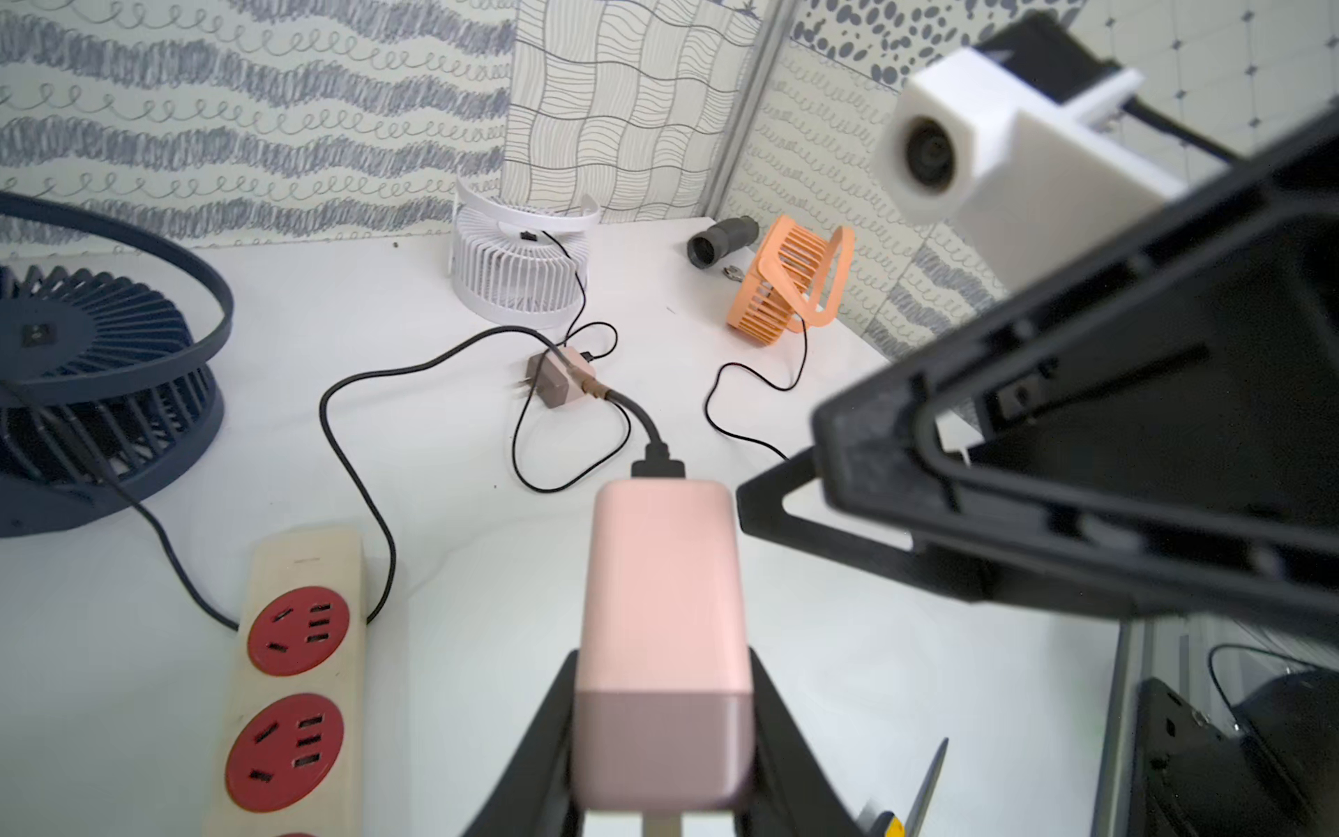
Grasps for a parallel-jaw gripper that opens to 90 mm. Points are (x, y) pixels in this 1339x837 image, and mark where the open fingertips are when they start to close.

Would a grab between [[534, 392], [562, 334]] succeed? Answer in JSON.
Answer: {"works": false, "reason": "blocked"}

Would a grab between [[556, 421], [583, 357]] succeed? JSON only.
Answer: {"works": true}

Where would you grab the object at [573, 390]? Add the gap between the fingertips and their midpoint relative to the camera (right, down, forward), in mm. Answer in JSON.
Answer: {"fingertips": [[526, 412], [604, 370]], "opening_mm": 89, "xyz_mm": [-78, -14, 395]}

